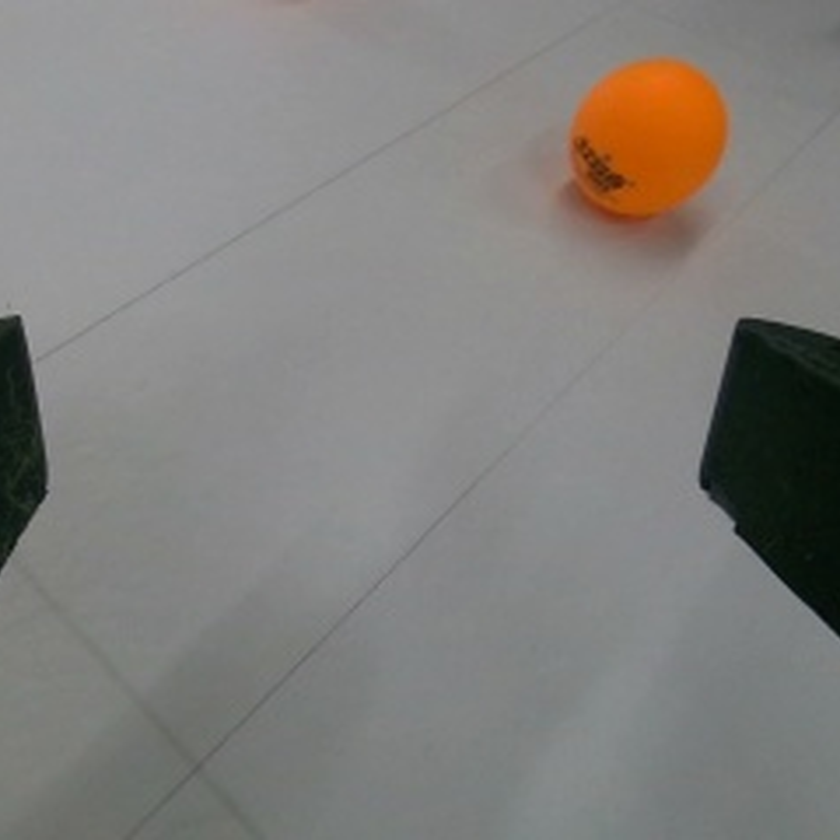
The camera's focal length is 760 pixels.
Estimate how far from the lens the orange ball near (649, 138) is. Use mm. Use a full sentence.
From the lens, the orange ball near (649, 138) is about 192 mm away.
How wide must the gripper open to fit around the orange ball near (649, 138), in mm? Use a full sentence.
Width-wise, the orange ball near (649, 138) comes in at 38 mm.
